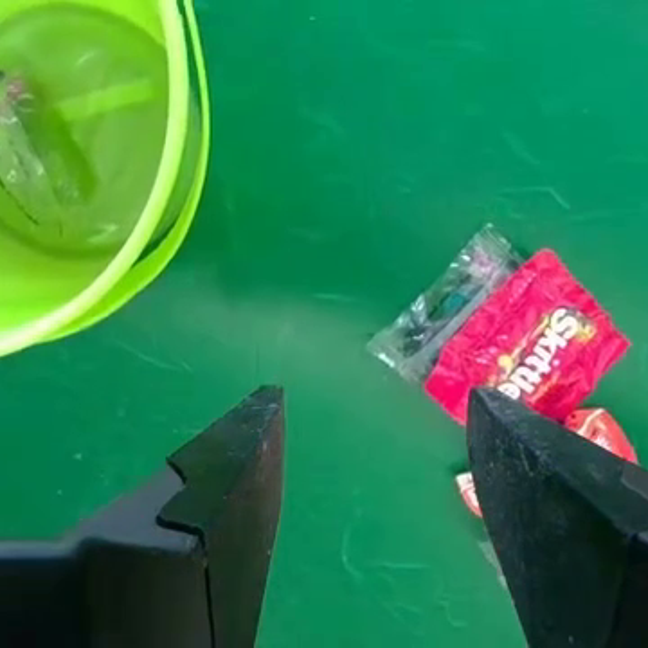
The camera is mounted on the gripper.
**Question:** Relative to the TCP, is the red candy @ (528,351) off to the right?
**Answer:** Yes.

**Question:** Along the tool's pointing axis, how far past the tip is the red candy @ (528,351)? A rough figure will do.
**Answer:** 15 cm.

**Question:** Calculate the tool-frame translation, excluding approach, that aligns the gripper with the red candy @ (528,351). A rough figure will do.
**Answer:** 8 cm right, 5 cm down.

